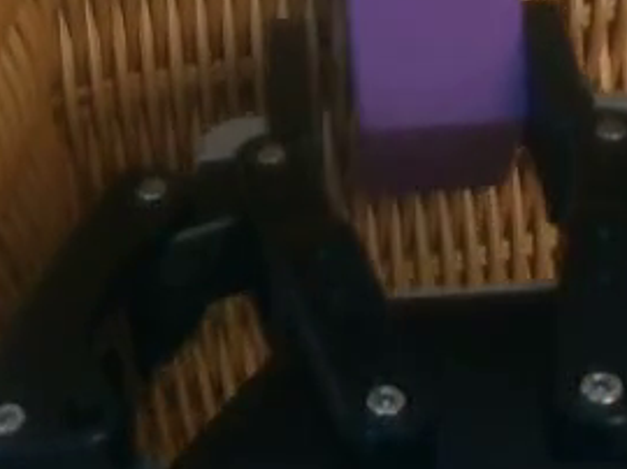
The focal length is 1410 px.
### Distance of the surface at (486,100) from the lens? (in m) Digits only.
0.211

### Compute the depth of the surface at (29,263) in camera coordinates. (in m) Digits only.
0.264

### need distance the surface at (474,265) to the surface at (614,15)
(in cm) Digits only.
6.2

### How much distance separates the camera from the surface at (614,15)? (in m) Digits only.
0.300

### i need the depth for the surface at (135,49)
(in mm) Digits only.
285

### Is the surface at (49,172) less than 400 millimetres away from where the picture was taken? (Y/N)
Y

